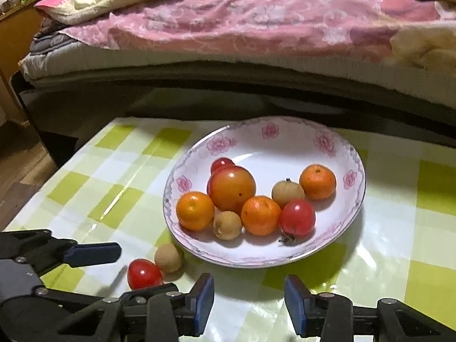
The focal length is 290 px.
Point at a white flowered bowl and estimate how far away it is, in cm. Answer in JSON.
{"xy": [275, 148], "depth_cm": 30.3}
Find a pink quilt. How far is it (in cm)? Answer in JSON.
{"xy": [373, 23], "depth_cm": 19.3}
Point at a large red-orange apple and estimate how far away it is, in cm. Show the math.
Pixel: (232, 185)
Edges: (215, 207), (245, 169)
Apparent size = √((245 - 215)² + (207 - 169)²) = 48 px
Actual size ≈ 4.0 cm
Distance = focal length · actual size / apparent size = 290 · 4.0 / 48 = 24.2 cm
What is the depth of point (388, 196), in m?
0.248
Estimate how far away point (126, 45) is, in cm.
33.2
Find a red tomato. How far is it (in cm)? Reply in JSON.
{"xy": [144, 274], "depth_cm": 21.4}
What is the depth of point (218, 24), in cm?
26.8
